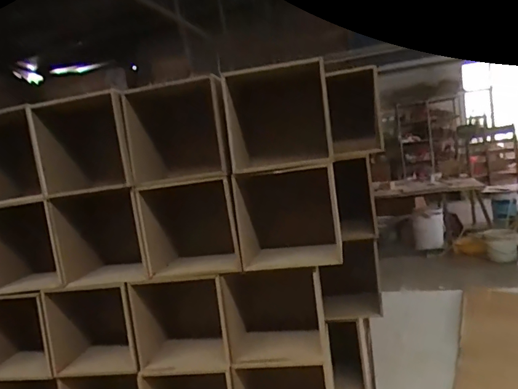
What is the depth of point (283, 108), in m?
0.467
